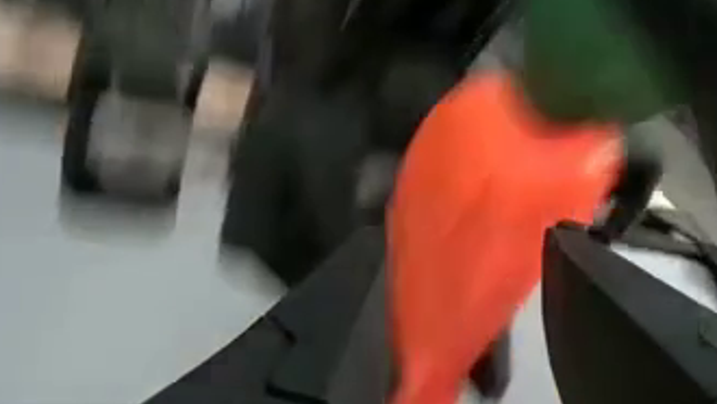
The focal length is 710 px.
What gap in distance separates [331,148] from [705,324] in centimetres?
12.2

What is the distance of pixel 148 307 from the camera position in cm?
42.1

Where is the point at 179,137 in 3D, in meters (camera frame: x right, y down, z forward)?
(-0.050, -0.018, 0.202)

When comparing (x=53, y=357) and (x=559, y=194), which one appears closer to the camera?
(x=559, y=194)

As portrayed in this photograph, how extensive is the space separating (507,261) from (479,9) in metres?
0.093

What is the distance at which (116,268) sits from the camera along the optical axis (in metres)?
0.439

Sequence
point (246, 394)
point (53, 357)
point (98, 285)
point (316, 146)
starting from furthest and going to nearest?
point (98, 285)
point (53, 357)
point (316, 146)
point (246, 394)

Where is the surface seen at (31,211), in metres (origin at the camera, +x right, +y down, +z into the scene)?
(-0.201, 0.005, 0.456)

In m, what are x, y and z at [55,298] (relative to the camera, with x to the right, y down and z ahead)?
(-0.164, 0.052, 0.405)

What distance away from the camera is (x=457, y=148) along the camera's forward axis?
12.0cm

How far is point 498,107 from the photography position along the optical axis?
0.122 metres

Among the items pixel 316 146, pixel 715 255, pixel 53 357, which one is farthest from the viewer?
pixel 715 255

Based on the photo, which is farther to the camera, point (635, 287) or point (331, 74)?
point (331, 74)

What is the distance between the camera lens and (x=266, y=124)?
7.18 inches

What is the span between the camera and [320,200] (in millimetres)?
177

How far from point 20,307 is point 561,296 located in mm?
366

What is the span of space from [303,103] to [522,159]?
8.2 centimetres

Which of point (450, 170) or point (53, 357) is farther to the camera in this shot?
point (53, 357)

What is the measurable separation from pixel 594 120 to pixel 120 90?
12.7 cm

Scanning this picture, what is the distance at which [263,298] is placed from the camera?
0.456 meters

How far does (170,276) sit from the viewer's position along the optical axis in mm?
445

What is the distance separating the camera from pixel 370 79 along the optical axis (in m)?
0.196
